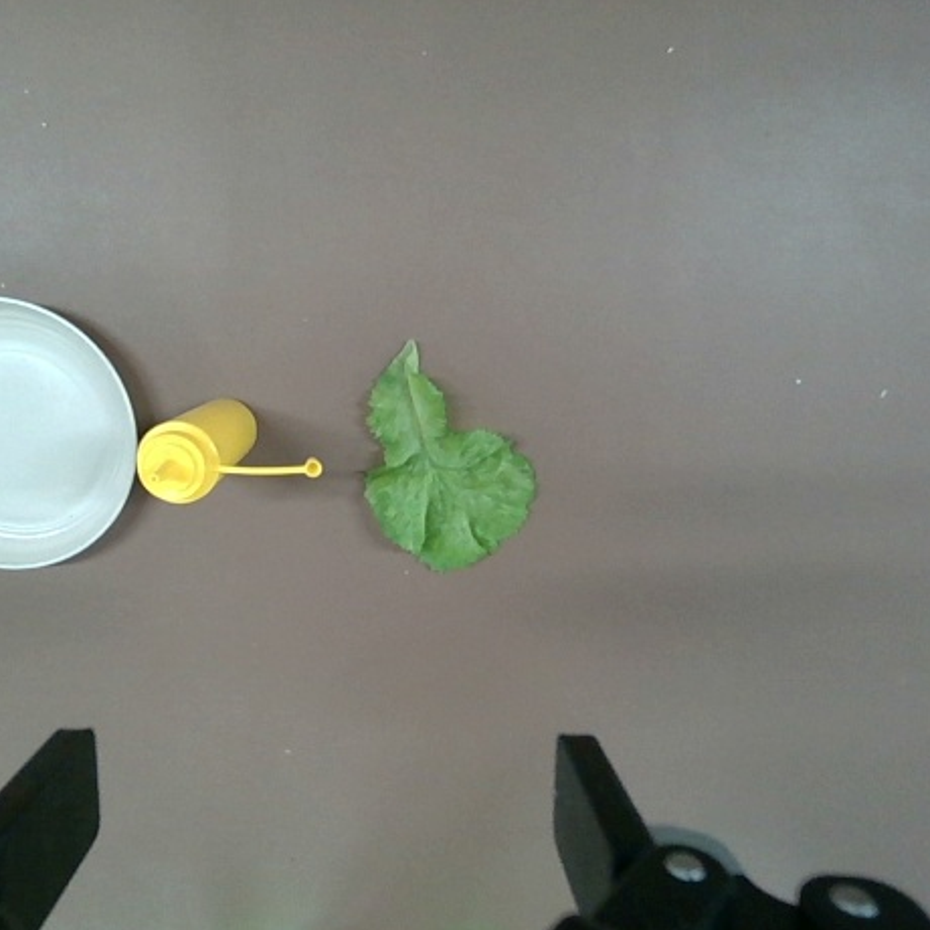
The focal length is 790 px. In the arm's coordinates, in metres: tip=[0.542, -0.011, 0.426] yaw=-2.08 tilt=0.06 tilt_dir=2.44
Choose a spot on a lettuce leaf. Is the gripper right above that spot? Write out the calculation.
Lettuce leaf: at (449, 494)
Spot straight below the gripper: (371, 447)
Offset right in the image ≈ 0.057 m
Offset up in the image ≈ -0.035 m
Image right, in the arm's axes = (cos(yaw), sin(yaw)) = (cos(-2.08), sin(-2.08)) = (-0.487, -0.873)
Image up, in the arm's axes = (-sin(yaw), cos(yaw)) = (0.873, -0.487)
Move = offset right × image right + offset up × image up = 0.057 × (-0.487, -0.873) + (-0.035) × (0.873, -0.487) = (-0.058, -0.033) m
Goal = tip + move = (0.542, -0.011) + (-0.058, -0.033) = (0.484, -0.044) m
Distance to move = √((-0.058)² + (-0.033)²) = 0.067 m
Lined up (within 0.02 m)? 0.067 ≥ 0.02, so no
